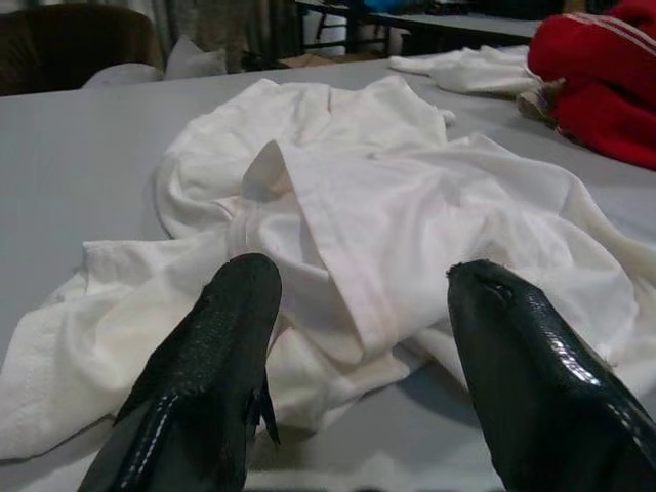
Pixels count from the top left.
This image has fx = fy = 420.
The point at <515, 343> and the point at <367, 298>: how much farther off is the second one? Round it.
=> About 8cm
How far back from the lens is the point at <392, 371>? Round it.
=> About 17cm
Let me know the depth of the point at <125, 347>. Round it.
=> About 17cm
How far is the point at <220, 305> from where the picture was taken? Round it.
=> About 7cm
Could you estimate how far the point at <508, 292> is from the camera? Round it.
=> About 8cm
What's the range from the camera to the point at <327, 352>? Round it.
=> About 15cm
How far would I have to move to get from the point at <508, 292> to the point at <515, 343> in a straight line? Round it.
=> About 1cm
